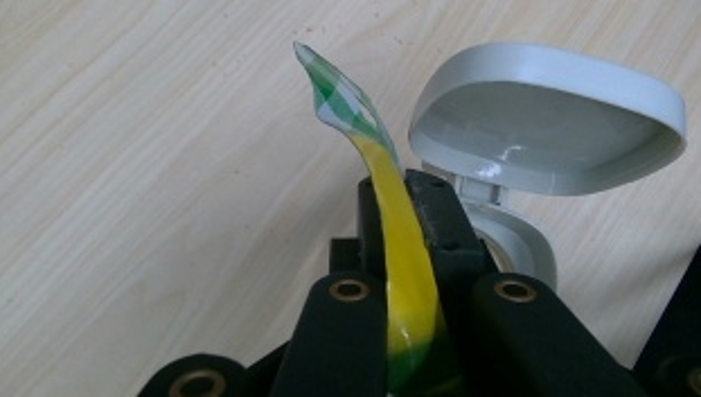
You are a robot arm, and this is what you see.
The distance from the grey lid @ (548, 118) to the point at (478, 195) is 4.8 cm.
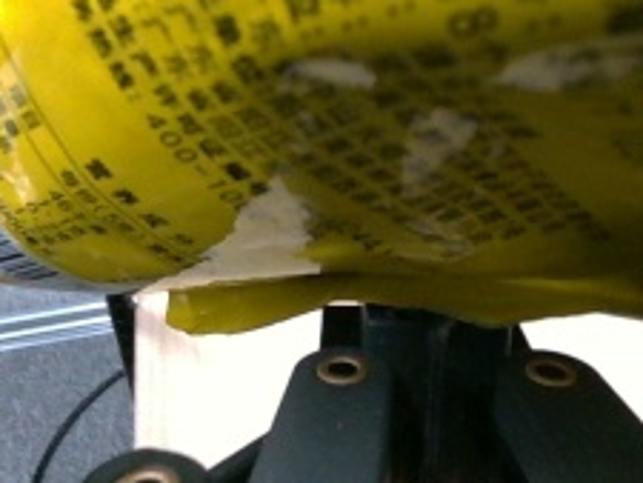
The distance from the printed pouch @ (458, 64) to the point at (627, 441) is 4.0 cm.
